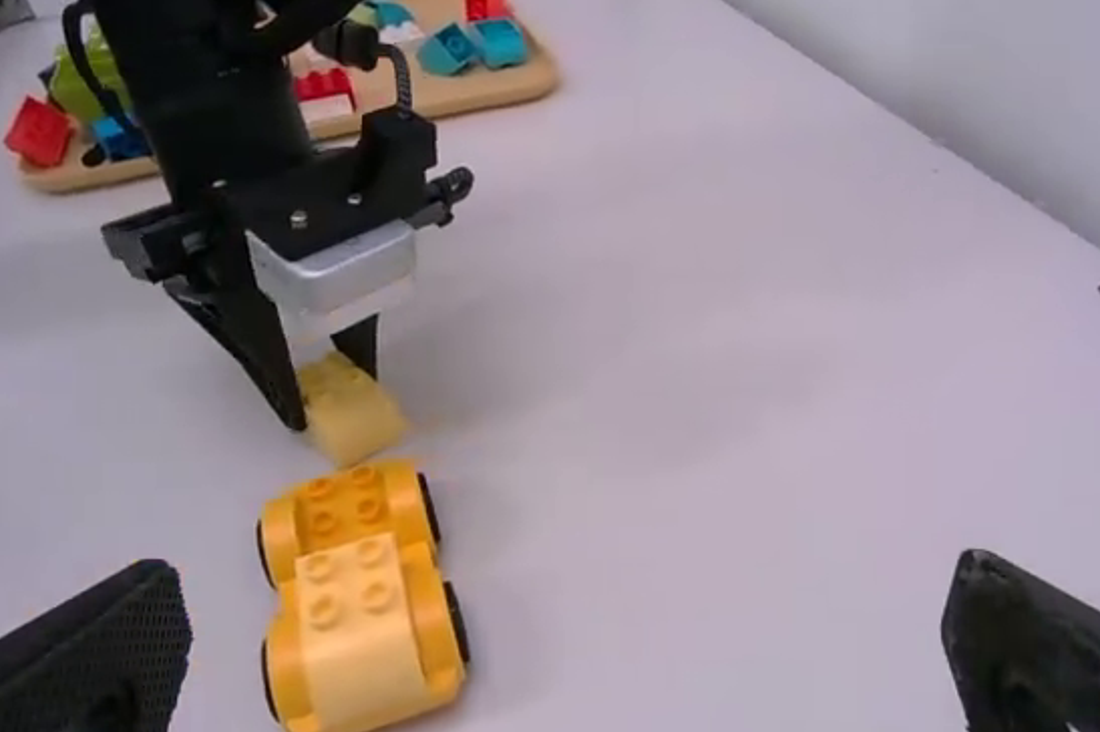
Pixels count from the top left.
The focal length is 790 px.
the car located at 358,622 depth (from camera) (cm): 23.1
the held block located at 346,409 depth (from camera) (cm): 32.7
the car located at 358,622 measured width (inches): 2.2
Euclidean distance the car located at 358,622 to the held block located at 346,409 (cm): 11.3
